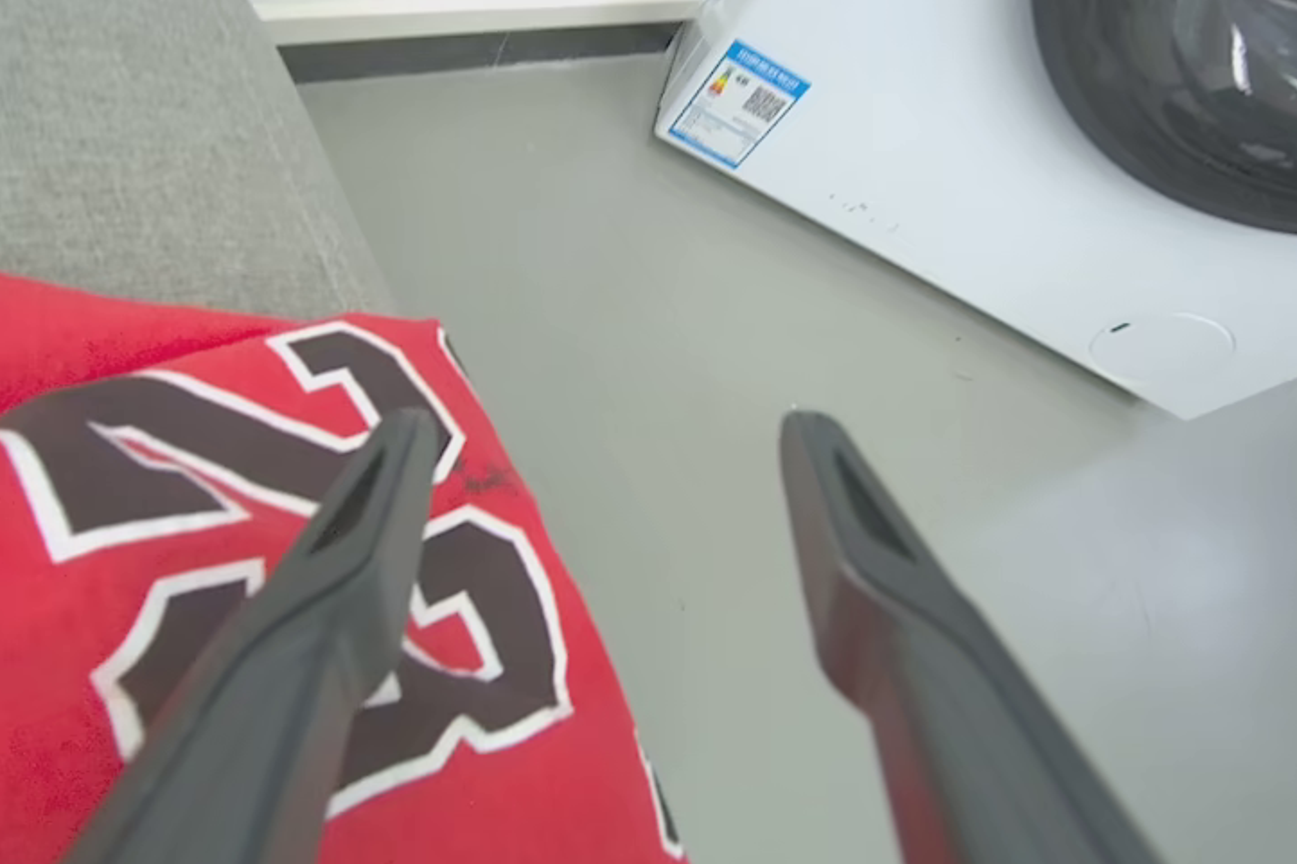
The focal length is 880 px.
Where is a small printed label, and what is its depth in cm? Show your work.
Position in the image: (753, 87)
Edge pixels: (702, 153), (772, 62)
Apparent span = sqrt((772 - 702)^2 + (153 - 62)^2) = 115 px
Physical span: about 9.0 cm
Depth = focal length * physical span / apparent span = 880 * 9.0 / 115 = 68.9 cm
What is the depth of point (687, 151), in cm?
71.7
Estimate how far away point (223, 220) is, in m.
0.190
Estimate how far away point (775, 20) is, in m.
0.599
